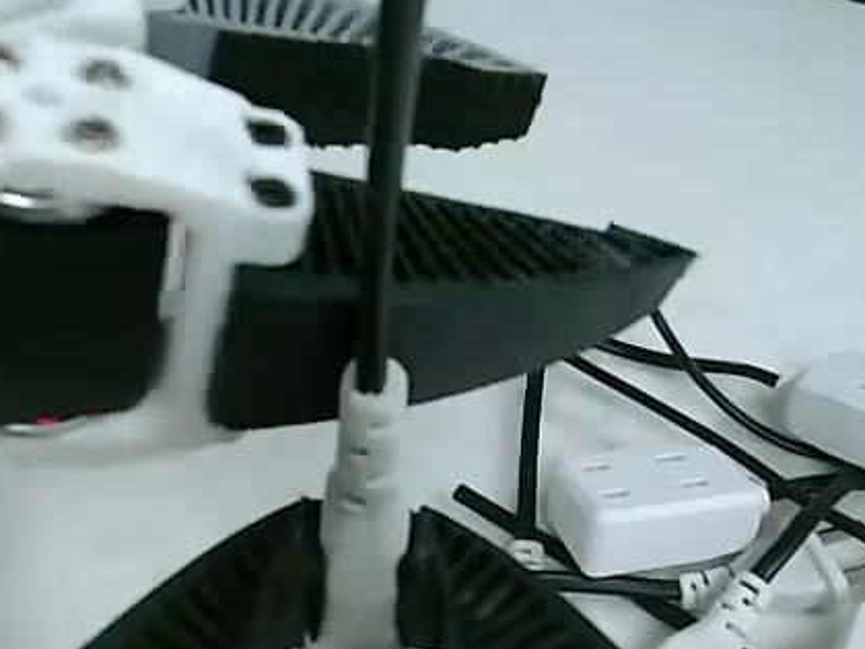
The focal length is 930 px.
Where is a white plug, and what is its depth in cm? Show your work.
Pixel: (357, 563)
Edge pixels: (319, 527), (407, 532)
Size in pixels = sqrt((407 - 319)^2 + (532 - 527)^2) = 88 px
Real size: about 1.1 cm
Depth = focal length * real size / size in pixels = 930 * 1.1 / 88 = 11.6 cm
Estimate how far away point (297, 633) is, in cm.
12.0
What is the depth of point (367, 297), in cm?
9.9
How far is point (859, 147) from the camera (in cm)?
37.9
